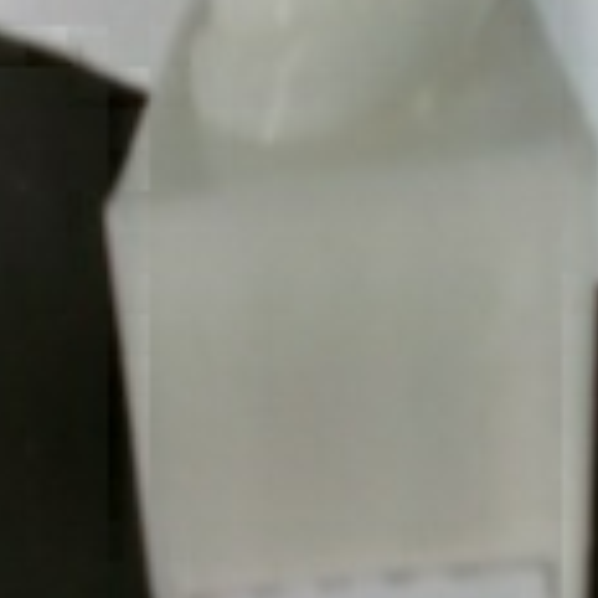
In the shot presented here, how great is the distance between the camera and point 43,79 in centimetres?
8.4

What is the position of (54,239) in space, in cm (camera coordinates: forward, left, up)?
(8.9, 2.6, 0.4)

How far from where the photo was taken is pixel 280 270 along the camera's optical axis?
57 mm

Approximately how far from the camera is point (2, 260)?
0.294 ft

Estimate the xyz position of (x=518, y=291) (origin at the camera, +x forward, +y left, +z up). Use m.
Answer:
(0.061, -0.016, 0.000)

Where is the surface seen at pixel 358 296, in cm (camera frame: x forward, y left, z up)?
(5.9, -0.4, 0.0)

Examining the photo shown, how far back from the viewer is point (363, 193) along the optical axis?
5.9cm

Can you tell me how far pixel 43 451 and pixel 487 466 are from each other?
0.06 meters

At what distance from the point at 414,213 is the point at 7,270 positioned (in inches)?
1.98

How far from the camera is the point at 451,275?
0.06m

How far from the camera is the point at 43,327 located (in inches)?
3.60

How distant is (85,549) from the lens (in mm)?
98

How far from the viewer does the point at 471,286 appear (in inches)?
2.39

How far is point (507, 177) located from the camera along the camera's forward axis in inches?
2.33

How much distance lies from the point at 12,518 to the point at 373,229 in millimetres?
58
